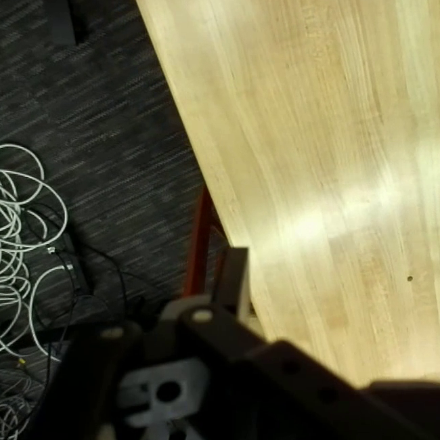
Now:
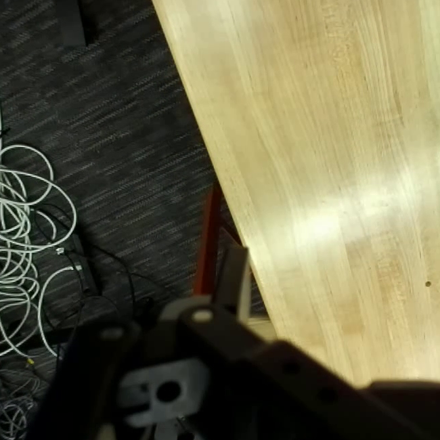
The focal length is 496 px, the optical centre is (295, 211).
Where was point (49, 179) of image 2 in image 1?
[39, 178]
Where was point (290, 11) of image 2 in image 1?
[271, 12]
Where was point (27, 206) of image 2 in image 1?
[18, 205]
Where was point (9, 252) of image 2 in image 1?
[0, 251]
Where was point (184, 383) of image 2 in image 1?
on the gripper
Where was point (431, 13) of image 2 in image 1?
[408, 14]
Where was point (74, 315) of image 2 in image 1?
[65, 315]
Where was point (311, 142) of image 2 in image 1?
[294, 140]
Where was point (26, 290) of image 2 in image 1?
[17, 289]
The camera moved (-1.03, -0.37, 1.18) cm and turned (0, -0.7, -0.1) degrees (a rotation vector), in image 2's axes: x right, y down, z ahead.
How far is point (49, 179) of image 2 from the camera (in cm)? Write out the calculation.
In image 1: (39, 178)
Lens distortion: small
With the camera's turn undone = (39, 178) rotated by (0, 0.7, 0.1) degrees = (47, 178)
Parallax in x = 47 - 49 = -2 px, too small to triangulate
Depth by eye ≈ 155.0 cm
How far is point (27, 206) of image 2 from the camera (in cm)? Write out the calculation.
In image 1: (18, 205)
Lens distortion: small
With the camera's turn undone = (18, 205) rotated by (0, 0.7, 0.1) degrees = (26, 205)
Parallax in x = 26 - 27 = -1 px, too small to triangulate
Depth by eye ≈ 158.1 cm
